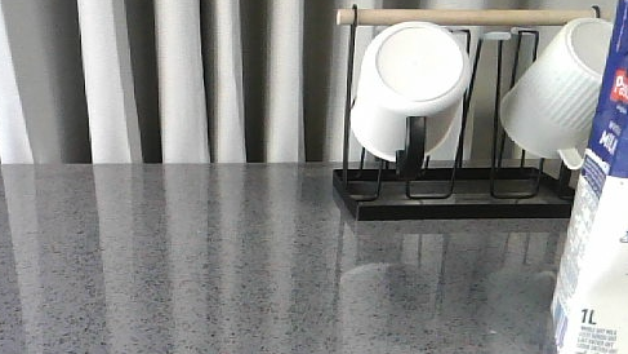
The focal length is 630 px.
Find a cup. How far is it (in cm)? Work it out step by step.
Pixel: (547, 111)
Opposite edges: (535, 155), (569, 23)
Apparent size = sqrt((569 - 535)^2 + (155 - 23)^2) = 136 px
True size: about 11.5 cm
Depth = focal length * true size / apparent size = 630 * 11.5 / 136 = 53.3 cm
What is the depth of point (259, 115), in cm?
78.8
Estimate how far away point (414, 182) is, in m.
0.676
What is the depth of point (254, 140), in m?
0.797
